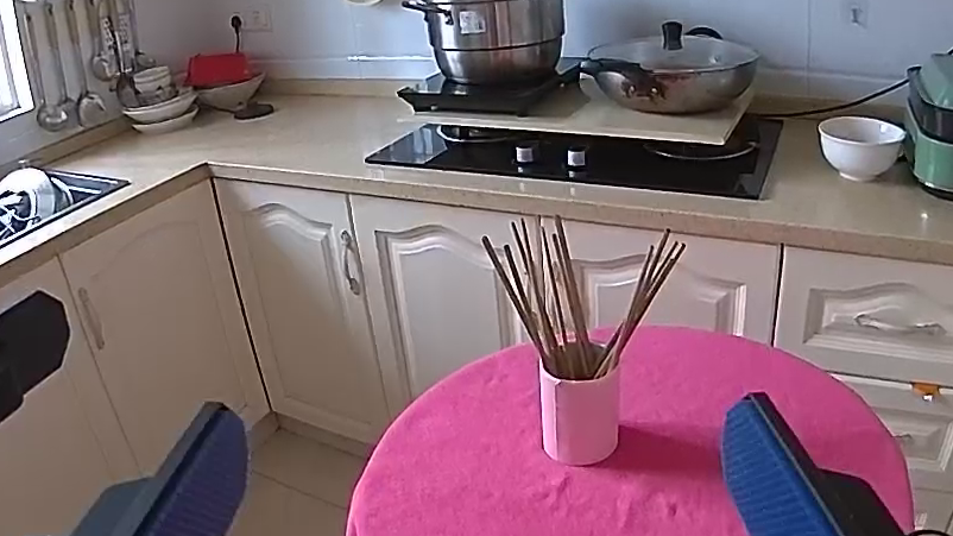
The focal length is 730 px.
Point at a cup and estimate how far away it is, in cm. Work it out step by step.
Pixel: (579, 420)
Endpoints: (540, 417), (619, 417)
Apparent span = 619 − 540 = 79 px
True span ≈ 8.0 cm
Depth = focal length × true span ÷ apparent span = 730 × 8.0 ÷ 79 = 73.9 cm
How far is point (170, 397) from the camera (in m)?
1.526
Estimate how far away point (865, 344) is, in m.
1.021
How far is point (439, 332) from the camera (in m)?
1.433
